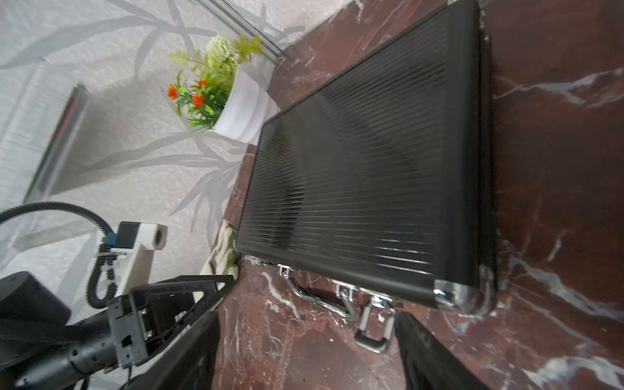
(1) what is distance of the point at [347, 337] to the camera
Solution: The camera is 0.218 meters from the point at [347, 337].
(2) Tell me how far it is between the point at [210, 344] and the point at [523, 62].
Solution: Close to 0.269 meters.
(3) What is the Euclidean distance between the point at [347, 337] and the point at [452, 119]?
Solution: ~0.199 meters
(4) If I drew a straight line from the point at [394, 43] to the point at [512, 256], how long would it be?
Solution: About 0.179 meters apart.
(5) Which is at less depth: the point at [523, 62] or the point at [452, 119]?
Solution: The point at [452, 119] is in front.
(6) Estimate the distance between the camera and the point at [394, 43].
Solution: That's 0.191 meters.
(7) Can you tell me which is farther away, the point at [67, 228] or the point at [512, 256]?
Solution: The point at [67, 228] is the more distant one.
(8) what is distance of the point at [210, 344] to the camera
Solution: Depth: 0.086 meters.
